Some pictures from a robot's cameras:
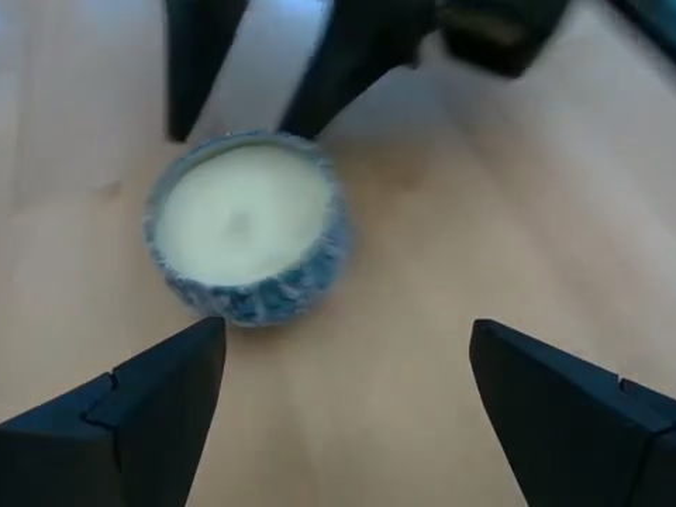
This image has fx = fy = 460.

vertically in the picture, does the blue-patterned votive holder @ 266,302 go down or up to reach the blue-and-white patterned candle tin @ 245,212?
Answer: up
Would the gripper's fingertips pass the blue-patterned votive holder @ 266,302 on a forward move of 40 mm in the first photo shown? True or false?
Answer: true
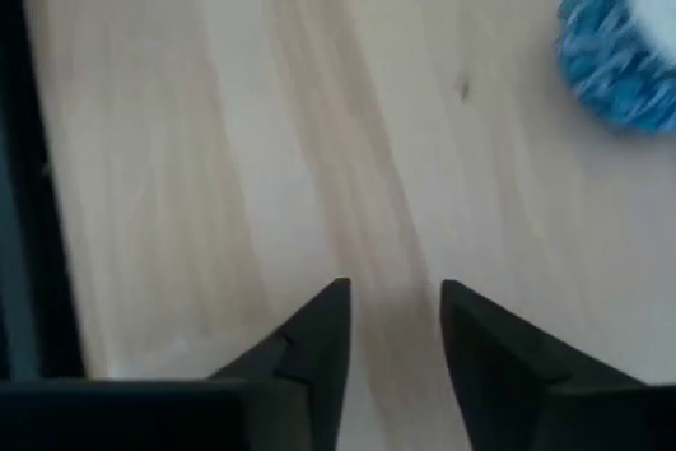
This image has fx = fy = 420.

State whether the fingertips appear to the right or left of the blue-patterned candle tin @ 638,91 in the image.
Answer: left
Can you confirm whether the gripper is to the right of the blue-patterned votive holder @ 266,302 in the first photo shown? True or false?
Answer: true
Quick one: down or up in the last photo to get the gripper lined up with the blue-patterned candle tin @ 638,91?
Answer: up
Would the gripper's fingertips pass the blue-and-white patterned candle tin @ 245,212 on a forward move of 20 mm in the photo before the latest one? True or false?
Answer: false
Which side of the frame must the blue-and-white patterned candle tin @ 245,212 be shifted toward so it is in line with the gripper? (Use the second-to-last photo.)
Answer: right
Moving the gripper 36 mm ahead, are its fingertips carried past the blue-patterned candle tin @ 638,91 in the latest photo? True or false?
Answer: true
